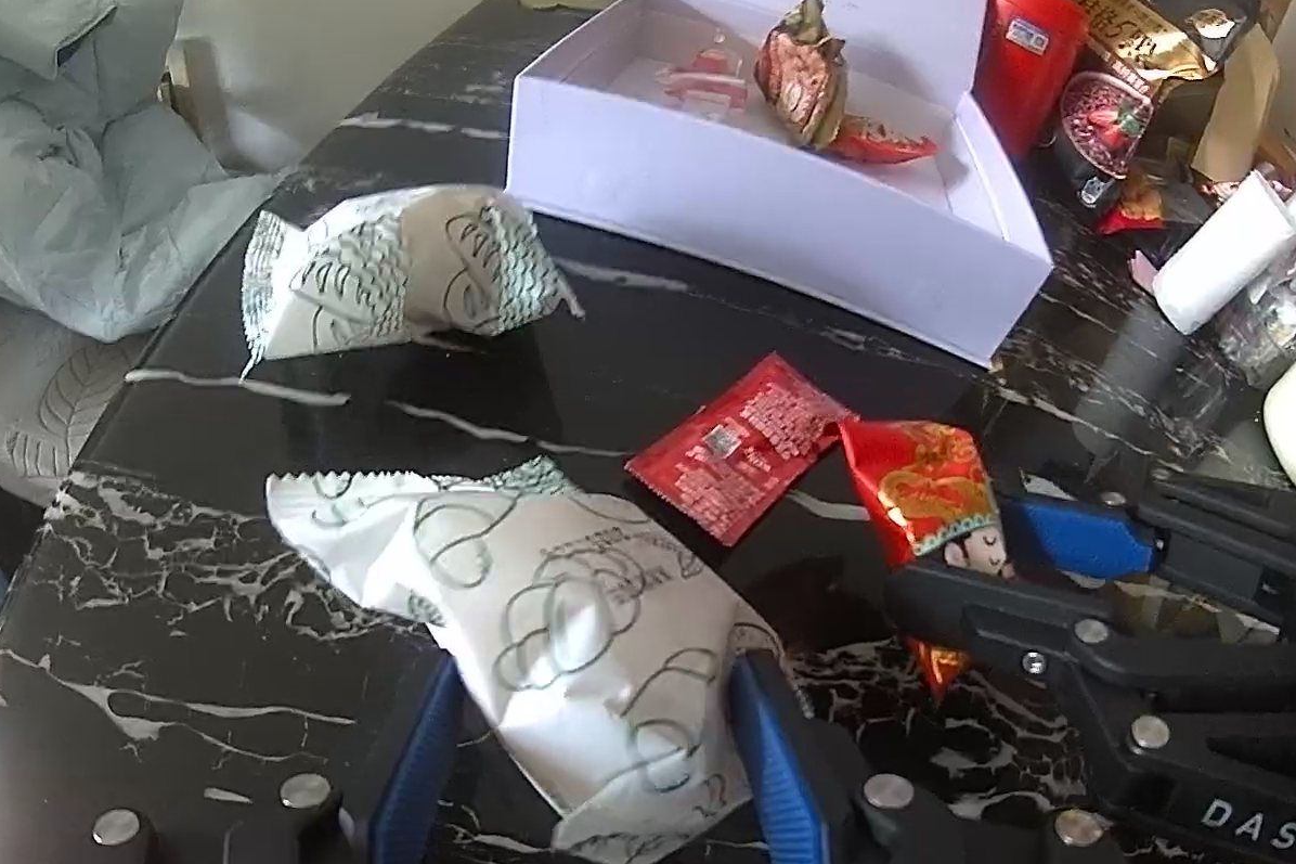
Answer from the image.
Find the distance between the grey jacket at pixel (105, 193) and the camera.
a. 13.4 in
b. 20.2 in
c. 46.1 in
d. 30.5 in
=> b. 20.2 in
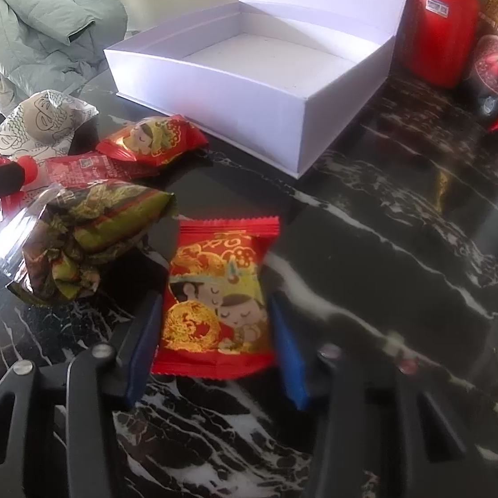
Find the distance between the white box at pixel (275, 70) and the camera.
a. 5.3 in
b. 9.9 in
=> b. 9.9 in
